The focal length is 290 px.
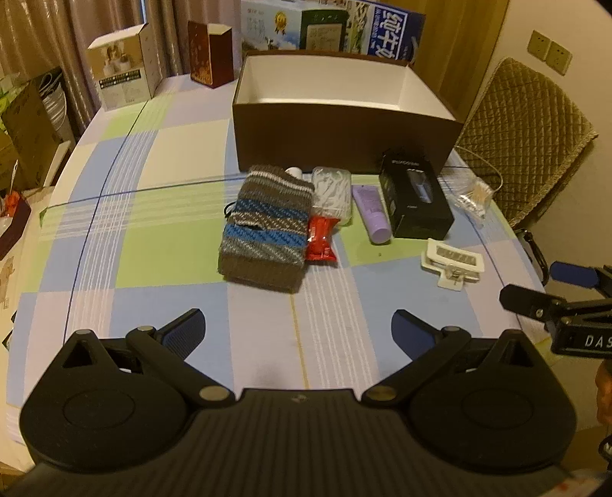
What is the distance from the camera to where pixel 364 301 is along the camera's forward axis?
12.32 inches

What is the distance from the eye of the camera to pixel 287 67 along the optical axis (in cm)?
49.7

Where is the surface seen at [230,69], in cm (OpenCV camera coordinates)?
(-16.6, -42.0, 58.5)

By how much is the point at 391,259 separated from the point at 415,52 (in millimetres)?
556

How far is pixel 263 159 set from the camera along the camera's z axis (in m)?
0.405

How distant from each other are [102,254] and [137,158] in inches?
8.03

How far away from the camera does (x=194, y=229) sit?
360mm

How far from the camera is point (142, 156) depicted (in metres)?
0.442

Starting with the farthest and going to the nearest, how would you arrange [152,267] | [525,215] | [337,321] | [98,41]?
[525,215], [98,41], [152,267], [337,321]

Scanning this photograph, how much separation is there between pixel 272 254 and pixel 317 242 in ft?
0.187

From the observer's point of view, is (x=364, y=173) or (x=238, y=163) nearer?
(x=238, y=163)

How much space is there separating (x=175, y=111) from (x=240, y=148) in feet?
0.897

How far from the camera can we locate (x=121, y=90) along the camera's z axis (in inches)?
19.96

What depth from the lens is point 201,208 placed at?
1.253 feet

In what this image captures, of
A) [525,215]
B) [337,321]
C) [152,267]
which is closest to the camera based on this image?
[337,321]

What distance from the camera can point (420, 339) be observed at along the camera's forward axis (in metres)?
0.104

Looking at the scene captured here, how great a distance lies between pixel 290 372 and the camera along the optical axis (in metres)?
0.263

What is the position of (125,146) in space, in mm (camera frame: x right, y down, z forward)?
(-338, -188, 459)

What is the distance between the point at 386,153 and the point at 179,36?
1405 millimetres

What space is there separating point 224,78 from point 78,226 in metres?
0.472

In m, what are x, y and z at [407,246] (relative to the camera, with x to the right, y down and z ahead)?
(0.144, 0.004, 0.362)

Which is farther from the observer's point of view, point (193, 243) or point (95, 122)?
point (95, 122)

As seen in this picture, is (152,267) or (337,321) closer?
(337,321)
